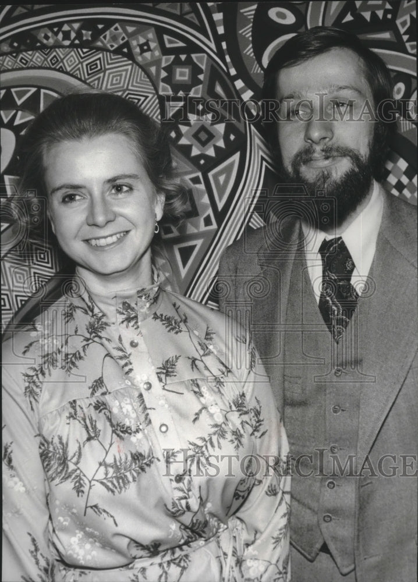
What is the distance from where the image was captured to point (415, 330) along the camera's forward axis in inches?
46.0

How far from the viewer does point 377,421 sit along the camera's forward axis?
115 centimetres

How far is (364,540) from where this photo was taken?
3.76 ft

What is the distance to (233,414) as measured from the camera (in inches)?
44.6

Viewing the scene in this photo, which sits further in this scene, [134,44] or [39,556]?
[134,44]

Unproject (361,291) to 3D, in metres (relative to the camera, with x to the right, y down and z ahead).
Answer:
(0.31, 0.00, 1.19)

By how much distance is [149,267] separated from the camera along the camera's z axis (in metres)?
1.17

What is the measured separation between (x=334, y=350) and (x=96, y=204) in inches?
21.7

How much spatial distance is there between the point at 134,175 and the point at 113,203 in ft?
0.22

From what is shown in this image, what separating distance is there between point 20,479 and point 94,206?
52cm

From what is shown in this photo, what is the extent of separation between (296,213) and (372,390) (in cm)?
39

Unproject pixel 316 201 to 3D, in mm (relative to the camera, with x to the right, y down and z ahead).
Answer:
(220, -183, 1201)

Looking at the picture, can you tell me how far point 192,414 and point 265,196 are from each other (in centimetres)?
48

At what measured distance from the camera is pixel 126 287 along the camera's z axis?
1.14m

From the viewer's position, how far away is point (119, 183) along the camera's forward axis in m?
1.11

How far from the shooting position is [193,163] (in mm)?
1242

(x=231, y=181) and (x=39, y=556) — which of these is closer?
(x=39, y=556)

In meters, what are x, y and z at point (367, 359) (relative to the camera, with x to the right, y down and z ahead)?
(0.32, 0.14, 1.17)

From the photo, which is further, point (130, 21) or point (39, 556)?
point (130, 21)

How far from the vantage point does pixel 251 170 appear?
4.11 feet

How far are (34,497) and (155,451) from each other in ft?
0.77
